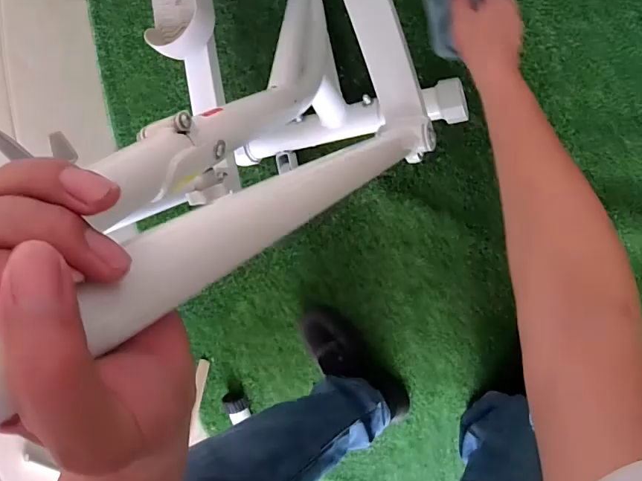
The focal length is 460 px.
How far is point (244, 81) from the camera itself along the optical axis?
835mm

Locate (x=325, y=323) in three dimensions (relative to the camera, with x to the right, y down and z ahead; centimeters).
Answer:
(0.9, 15.7, 86.1)

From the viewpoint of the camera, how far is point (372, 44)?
0.491 meters

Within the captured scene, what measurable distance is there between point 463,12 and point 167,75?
694mm

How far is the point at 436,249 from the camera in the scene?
75.9 centimetres

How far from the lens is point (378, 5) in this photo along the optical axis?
18.29 inches

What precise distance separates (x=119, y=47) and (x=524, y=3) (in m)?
0.875

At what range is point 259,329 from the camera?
995 millimetres

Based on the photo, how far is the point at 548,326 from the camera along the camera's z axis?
0.281m

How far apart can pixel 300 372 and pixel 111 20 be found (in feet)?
3.092

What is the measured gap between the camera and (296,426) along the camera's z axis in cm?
62.2

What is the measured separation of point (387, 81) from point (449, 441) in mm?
726

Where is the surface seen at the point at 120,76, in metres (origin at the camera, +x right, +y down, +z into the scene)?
(-0.469, -0.387, 0.958)

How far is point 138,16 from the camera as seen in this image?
0.897m

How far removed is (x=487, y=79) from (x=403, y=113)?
12.7cm

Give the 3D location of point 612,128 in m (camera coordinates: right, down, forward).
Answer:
(0.454, -0.170, 0.593)

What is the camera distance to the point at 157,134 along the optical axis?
37.2 cm

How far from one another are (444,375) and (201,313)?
1.995ft
